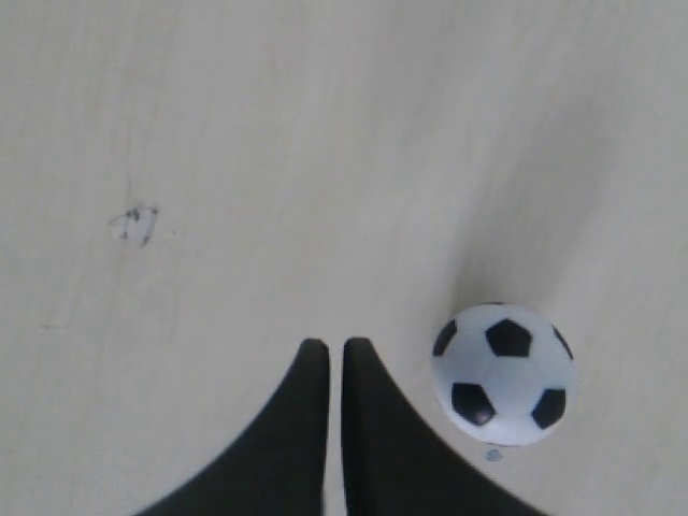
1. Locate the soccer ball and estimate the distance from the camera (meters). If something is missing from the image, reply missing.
<503, 372>, 0.123 meters
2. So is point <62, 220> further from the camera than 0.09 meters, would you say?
Yep.
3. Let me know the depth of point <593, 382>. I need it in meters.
0.162
